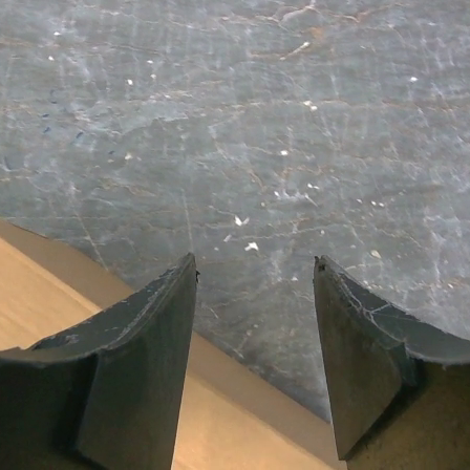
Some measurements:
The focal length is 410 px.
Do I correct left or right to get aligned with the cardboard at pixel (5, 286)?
left
